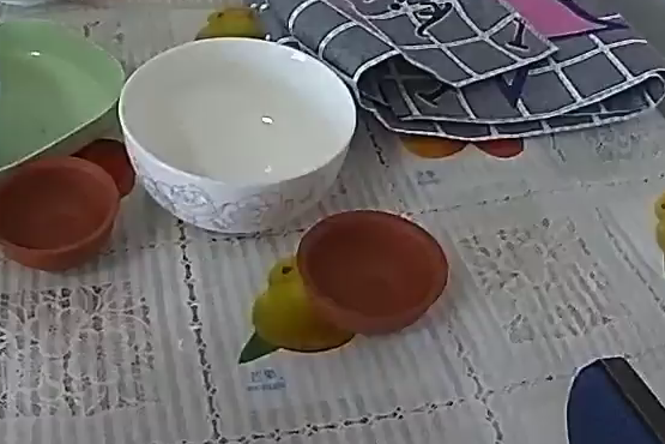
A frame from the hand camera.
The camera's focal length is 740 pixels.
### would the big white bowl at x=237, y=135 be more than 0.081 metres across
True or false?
true

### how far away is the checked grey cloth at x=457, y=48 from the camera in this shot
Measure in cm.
48.8 centimetres

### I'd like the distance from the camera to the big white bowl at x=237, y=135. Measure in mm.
426 millimetres

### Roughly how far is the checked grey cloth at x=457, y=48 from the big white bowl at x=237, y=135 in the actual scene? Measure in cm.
17.1 centimetres

